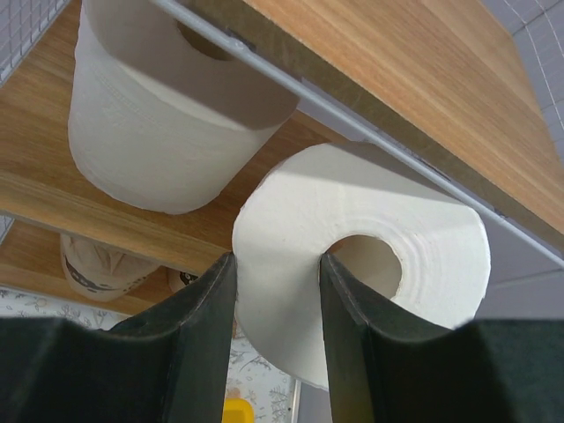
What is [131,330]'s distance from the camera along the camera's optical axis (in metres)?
0.067

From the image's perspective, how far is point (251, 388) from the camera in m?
0.473

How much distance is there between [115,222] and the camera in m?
0.209

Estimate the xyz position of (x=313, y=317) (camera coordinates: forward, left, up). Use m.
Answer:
(0.145, -0.013, -0.043)

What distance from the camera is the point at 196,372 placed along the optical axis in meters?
0.071

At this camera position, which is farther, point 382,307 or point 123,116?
point 123,116

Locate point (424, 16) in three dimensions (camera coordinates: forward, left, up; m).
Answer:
(0.158, -0.065, 0.092)

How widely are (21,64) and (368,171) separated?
22.6 cm

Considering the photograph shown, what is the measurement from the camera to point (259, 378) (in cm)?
48.5

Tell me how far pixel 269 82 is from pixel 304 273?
98mm

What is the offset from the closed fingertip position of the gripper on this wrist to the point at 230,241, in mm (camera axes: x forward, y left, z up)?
(98, 36, 1)

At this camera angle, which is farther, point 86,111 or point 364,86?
point 86,111

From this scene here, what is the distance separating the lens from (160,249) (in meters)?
0.218

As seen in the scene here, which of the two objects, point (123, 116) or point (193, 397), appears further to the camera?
point (123, 116)

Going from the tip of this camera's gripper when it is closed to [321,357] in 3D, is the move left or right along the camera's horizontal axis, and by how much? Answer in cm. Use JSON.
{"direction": "right", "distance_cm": 1.8}

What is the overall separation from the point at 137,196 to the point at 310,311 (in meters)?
0.129

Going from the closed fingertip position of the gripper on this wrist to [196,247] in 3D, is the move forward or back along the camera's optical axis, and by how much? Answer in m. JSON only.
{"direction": "forward", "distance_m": 0.083}

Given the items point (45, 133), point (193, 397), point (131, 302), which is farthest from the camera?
point (131, 302)

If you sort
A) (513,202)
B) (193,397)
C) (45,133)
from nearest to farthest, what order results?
(193,397) → (513,202) → (45,133)

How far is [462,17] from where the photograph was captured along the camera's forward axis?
0.198 m

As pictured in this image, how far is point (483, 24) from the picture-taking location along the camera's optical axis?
8.77 inches

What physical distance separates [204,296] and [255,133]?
9.3cm

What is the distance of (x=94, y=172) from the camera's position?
0.199 meters

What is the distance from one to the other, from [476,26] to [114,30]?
20.4 centimetres

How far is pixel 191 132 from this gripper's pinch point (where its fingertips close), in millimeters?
69

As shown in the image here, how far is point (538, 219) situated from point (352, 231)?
0.274ft

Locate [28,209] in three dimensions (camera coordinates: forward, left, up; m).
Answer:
(0.188, 0.139, 0.003)
